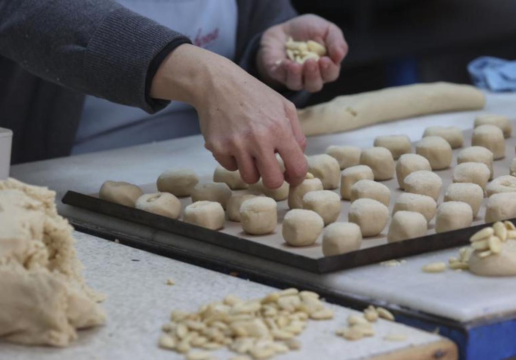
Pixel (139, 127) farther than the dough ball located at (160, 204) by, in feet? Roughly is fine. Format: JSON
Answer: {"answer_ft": 2}
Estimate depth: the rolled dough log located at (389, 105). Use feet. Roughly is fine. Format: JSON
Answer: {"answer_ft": 7}
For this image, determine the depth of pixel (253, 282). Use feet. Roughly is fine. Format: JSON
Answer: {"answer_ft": 5}
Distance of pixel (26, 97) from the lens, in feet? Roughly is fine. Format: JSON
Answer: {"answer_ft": 6}
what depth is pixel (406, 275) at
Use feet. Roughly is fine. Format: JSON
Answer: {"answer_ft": 4}
